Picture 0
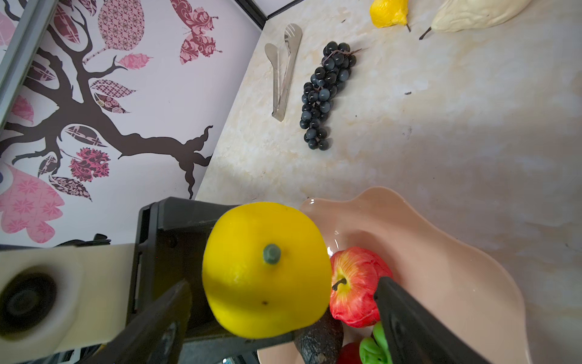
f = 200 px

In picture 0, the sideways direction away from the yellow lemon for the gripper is left.
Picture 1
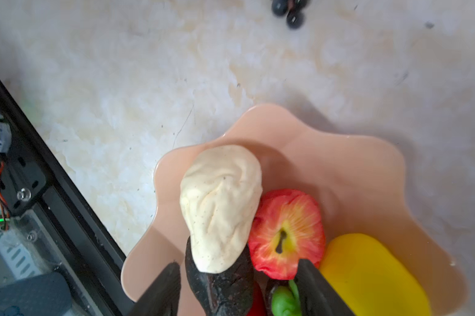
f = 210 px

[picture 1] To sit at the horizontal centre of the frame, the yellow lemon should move left.
